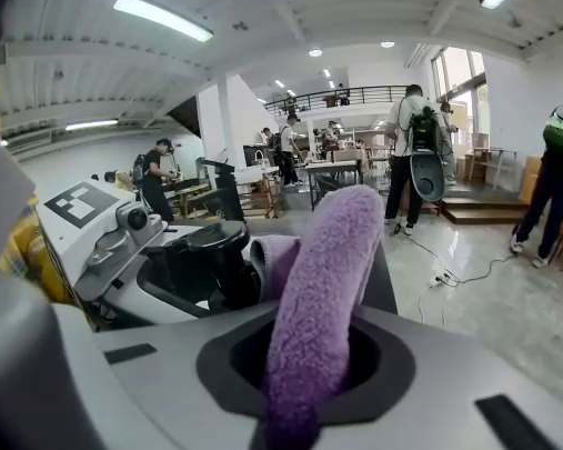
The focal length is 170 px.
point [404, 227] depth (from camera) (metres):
1.77
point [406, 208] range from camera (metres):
2.02
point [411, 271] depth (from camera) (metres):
1.13
